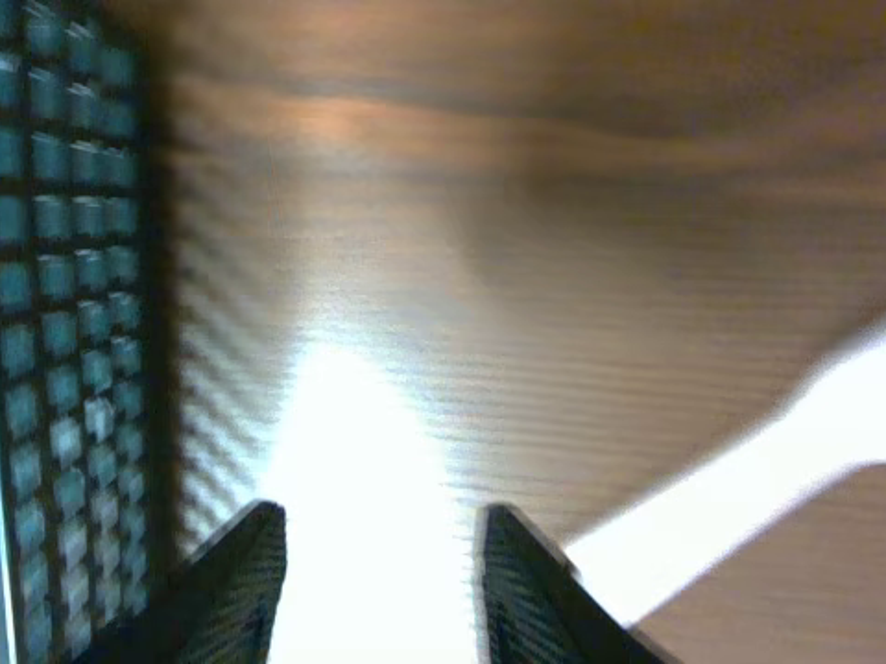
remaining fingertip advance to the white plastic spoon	0.068 m
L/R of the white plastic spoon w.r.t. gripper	right
